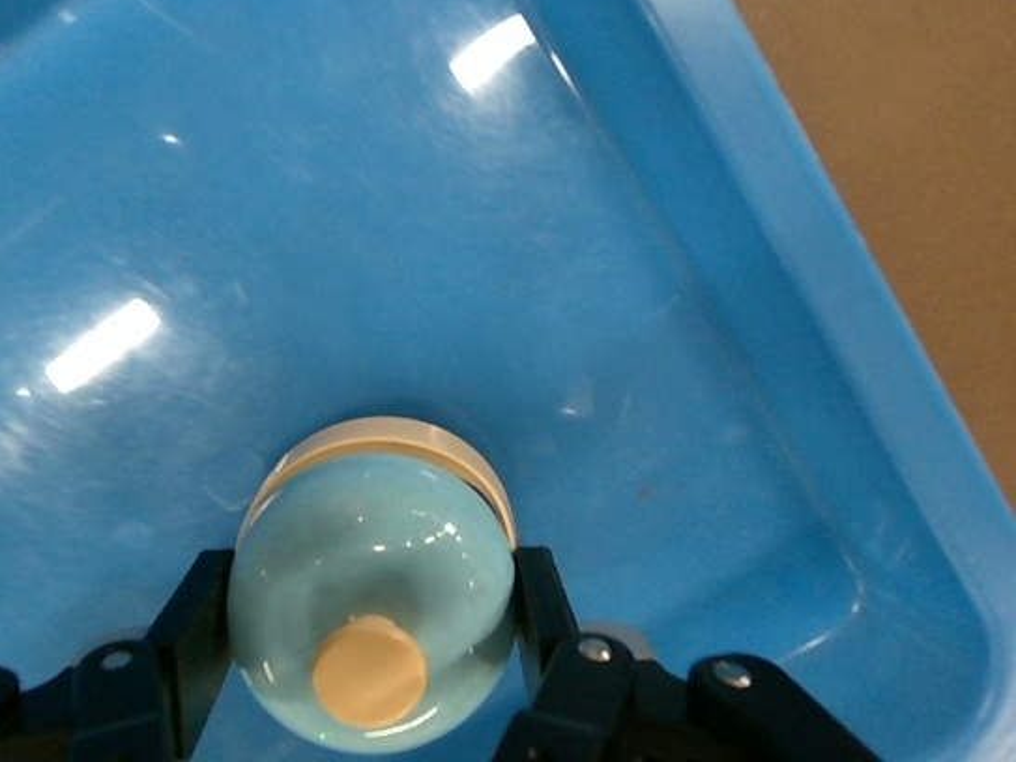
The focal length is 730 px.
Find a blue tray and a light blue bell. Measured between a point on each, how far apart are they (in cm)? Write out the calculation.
Blue tray: pixel (792, 221), depth ≈ 13.1 cm
Light blue bell: pixel (373, 598), depth ≈ 12.5 cm
Offset across the image ≈ 10.0 cm
Depth offset = 13.1 - 12.5 = 0.6 cm
Total distance = √(offset across the image² + depth offset²) = √(10.0² + 0.6²) = 10.0 cm
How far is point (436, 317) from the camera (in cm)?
16.7
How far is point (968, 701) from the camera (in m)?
0.145
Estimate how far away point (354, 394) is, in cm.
17.0
